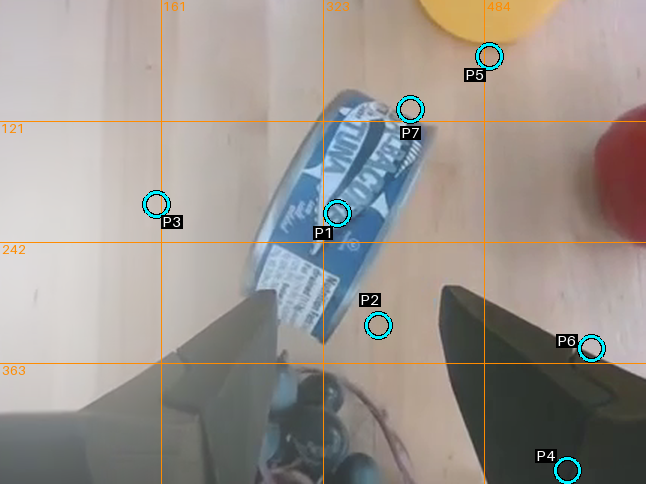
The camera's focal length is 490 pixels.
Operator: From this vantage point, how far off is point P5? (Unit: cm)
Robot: 23.6
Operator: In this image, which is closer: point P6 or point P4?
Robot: point P4
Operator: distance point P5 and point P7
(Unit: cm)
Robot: 5.0
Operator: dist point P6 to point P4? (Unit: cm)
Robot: 17.8
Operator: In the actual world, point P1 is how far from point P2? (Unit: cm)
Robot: 9.2
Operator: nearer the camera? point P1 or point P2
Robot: point P1
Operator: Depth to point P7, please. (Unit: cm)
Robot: 23.0
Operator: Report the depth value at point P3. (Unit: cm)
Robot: 21.6
